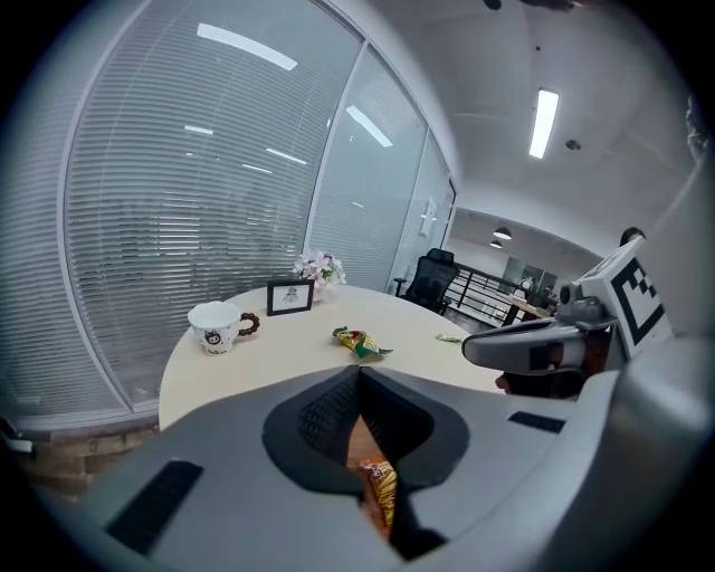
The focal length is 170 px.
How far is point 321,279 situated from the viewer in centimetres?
57.5

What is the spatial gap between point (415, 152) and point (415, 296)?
1.581m

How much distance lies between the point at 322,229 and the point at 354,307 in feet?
1.699

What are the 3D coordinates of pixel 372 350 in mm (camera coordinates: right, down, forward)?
(37, 156, 390)

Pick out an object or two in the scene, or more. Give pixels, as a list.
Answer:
- orange packet (383,491)

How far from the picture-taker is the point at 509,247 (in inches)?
116.24

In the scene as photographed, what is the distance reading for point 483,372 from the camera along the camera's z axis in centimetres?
41.0

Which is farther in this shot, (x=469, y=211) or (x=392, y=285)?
(x=469, y=211)

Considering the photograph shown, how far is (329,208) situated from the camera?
2.944 feet

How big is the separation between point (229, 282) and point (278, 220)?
0.365 m

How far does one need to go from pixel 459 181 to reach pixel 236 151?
341.4 cm

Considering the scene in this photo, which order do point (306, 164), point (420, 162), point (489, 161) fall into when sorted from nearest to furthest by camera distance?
1. point (306, 164)
2. point (420, 162)
3. point (489, 161)

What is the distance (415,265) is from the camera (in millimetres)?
2257

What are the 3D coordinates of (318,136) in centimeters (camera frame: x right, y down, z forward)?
(-19.5, -75.9, 68.0)

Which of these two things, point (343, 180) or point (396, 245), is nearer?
point (343, 180)

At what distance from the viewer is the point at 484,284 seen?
305.8cm

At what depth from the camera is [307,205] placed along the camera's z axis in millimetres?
811

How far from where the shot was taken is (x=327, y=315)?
1.848ft
